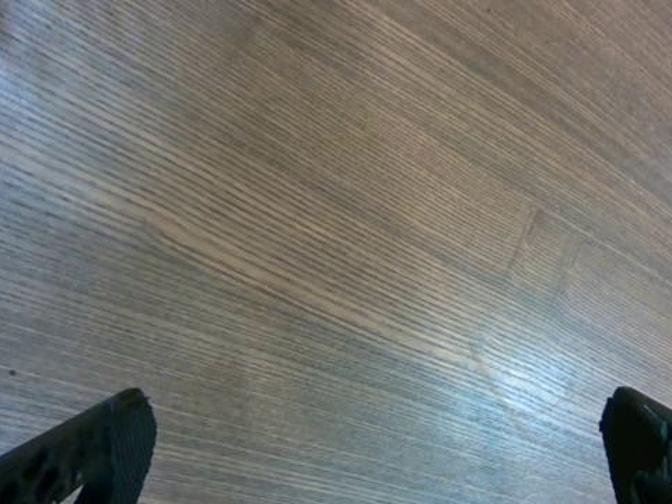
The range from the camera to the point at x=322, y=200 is 200 millimetres.
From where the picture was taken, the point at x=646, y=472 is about 76 millimetres away.
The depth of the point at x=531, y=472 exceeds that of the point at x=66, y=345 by 64 millimetres.
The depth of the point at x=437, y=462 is 221 millimetres.
